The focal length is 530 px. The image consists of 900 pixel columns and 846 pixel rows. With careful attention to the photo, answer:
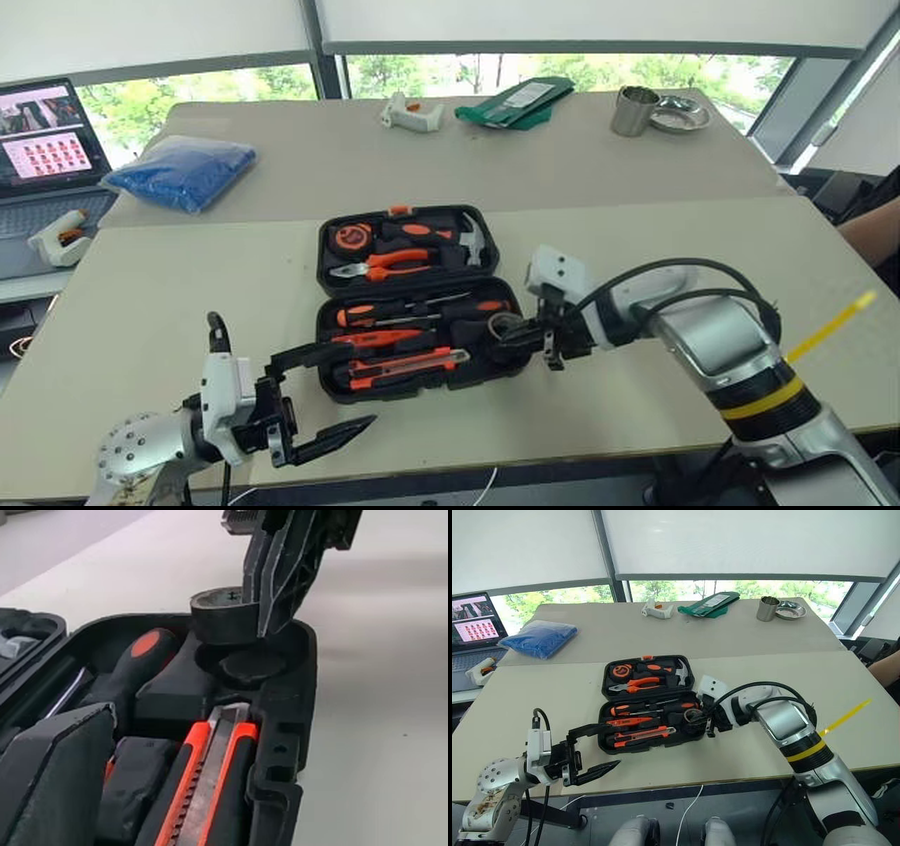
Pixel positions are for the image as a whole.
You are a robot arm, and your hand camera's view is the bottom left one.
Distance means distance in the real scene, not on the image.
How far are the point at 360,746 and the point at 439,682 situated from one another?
7.1 cm

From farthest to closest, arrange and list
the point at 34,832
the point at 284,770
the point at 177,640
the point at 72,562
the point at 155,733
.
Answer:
the point at 72,562 > the point at 177,640 > the point at 155,733 > the point at 284,770 > the point at 34,832

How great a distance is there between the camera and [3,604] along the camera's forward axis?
440mm

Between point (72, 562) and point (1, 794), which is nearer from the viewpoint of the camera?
point (1, 794)

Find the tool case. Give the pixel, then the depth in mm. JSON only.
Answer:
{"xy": [269, 774], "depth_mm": 190}

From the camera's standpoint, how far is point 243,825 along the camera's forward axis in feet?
0.576

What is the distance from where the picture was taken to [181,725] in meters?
0.237

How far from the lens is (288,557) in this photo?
24.4 centimetres

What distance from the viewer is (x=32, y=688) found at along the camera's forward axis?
0.857 feet

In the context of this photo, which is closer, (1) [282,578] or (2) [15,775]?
(2) [15,775]

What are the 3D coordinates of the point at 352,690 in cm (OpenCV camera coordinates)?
(6.6, 0.6, 27.1)

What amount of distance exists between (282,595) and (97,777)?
0.168m

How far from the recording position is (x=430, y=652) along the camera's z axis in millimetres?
301

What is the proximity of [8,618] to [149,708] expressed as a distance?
0.145 meters

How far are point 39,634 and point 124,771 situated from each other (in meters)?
0.162

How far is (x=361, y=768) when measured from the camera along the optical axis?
8.65 inches

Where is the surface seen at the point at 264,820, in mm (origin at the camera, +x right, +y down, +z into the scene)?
(13, 47, 171)

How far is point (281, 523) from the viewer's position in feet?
0.834
